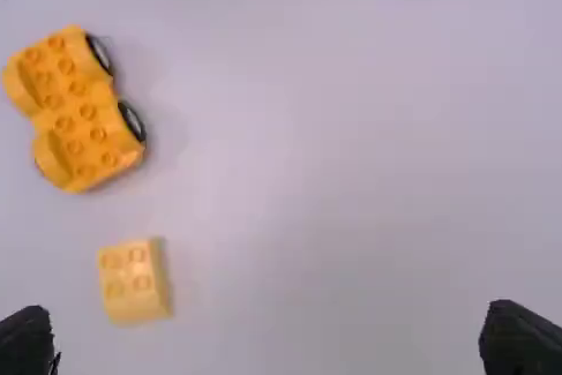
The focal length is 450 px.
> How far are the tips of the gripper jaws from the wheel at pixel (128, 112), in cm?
roughly 20.4 centimetres
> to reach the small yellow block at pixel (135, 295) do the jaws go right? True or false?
false
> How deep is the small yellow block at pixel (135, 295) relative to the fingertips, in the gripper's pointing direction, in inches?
roughly 4.9 inches
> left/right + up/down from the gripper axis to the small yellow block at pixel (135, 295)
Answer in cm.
7.5 centimetres left; 10.4 centimetres down
